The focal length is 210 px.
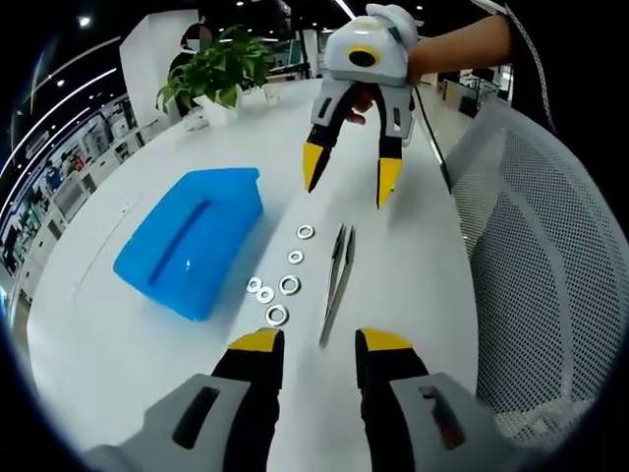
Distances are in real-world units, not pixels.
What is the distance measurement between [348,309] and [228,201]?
0.653ft

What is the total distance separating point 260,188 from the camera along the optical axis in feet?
0.912

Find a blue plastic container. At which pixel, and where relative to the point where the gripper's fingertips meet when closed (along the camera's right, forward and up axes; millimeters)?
(189, 239), offset (-162, 103, 55)

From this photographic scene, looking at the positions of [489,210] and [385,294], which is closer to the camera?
[385,294]

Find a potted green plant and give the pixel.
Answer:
[221,74]

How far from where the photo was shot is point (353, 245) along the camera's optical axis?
200 mm

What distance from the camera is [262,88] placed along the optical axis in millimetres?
594

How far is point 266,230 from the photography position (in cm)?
22.1

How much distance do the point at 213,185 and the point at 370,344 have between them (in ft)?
0.818

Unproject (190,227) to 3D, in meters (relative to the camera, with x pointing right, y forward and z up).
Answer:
(-0.167, 0.232, 0.012)

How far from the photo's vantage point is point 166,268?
0.190 meters

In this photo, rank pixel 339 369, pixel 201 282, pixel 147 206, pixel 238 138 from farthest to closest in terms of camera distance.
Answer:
pixel 238 138
pixel 147 206
pixel 201 282
pixel 339 369

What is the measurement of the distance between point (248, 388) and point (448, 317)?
0.518ft

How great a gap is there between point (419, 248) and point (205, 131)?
0.694 m

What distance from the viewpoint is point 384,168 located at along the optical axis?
175 millimetres

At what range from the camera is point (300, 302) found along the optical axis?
16.4 centimetres

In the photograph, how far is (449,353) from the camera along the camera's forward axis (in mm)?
119

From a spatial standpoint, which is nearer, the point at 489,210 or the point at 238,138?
the point at 489,210

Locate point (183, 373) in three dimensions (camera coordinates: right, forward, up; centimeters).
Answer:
(-11.5, 11.8, -11.5)
